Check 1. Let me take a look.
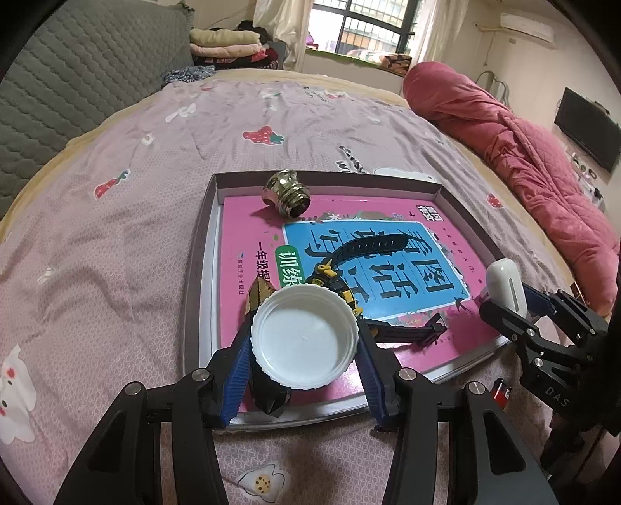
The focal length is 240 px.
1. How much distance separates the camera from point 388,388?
About 73 millimetres.
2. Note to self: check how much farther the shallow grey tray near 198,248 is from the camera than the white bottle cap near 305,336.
About 52 millimetres.
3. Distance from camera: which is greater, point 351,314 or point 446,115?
Point 446,115.
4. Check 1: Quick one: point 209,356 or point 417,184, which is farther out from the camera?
Point 417,184.
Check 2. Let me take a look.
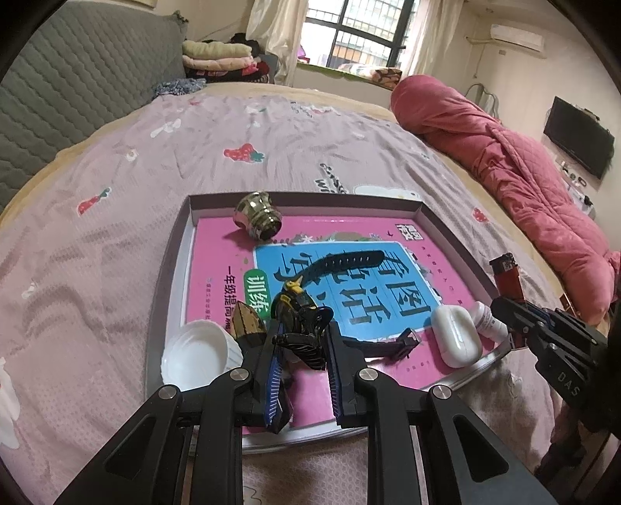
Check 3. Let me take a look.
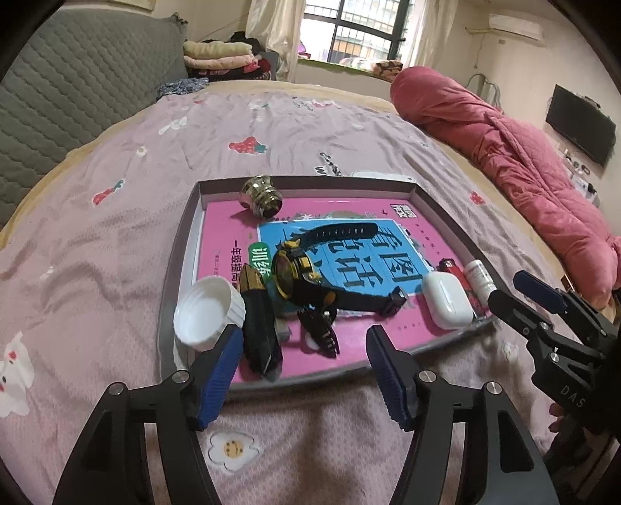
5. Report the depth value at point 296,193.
About 289 millimetres.
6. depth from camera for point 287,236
About 239 millimetres.
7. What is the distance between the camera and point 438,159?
About 523 millimetres.
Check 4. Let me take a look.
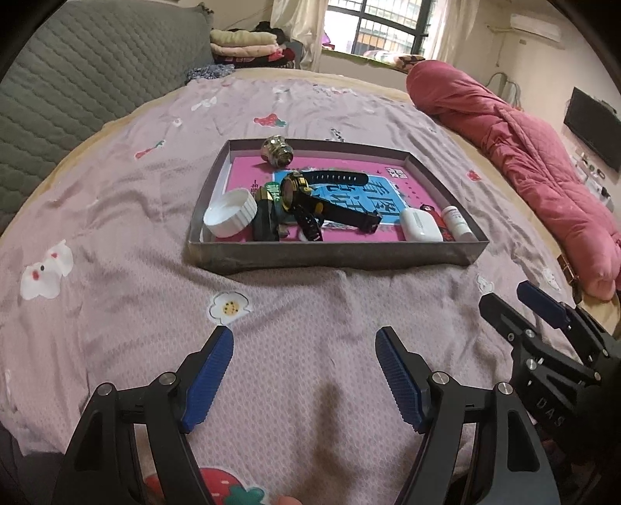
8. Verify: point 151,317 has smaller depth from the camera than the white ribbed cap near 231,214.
Yes.
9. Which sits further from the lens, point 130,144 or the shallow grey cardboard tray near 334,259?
Point 130,144.
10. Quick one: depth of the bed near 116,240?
About 190 millimetres.
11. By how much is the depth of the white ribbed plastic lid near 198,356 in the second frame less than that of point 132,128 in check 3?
288 millimetres.
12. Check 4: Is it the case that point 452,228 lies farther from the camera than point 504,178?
No.
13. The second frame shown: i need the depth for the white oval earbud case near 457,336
About 159 millimetres.
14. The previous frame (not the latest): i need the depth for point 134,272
About 181 millimetres.
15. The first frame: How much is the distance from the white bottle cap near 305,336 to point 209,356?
About 66 millimetres.
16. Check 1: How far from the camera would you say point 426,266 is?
About 217 millimetres.
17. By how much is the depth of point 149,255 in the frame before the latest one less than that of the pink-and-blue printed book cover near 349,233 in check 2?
69 millimetres.
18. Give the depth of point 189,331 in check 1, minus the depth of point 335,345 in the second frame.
26 millimetres.
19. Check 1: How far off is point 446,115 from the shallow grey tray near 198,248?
About 1067 millimetres.
